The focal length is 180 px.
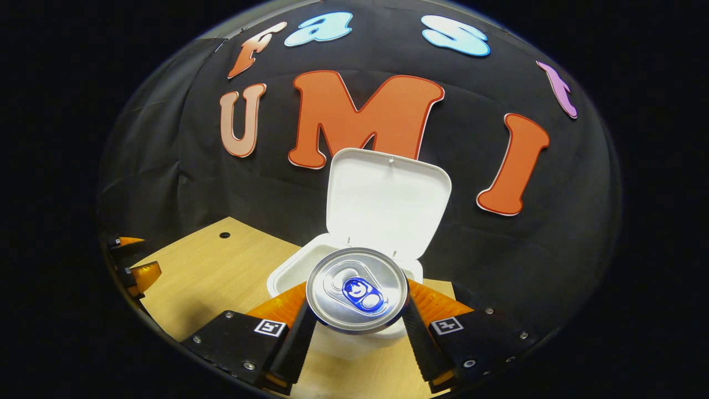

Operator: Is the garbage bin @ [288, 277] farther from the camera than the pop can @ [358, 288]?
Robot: yep
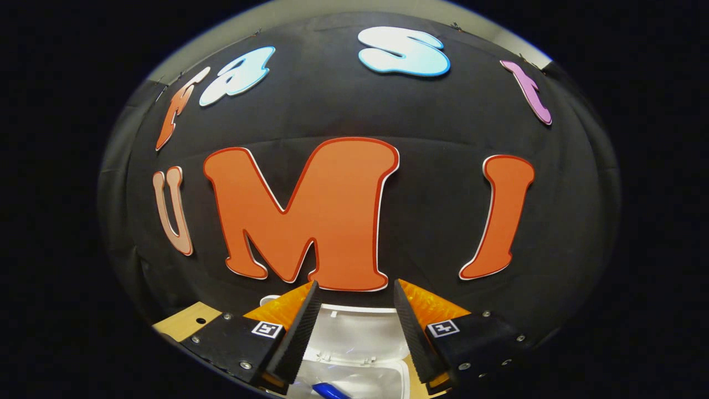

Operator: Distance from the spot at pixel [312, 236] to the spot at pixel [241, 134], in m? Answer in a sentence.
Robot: The distance is about 0.234 metres.
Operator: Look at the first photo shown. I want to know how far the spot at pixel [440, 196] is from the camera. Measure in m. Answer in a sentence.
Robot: I'd say 0.244 metres.
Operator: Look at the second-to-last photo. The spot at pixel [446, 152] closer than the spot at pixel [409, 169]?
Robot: nope
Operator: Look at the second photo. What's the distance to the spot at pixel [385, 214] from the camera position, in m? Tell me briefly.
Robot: About 0.255 metres.
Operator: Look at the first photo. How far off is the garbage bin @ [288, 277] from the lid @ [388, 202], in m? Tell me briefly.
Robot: Somewhere around 0.206 metres.
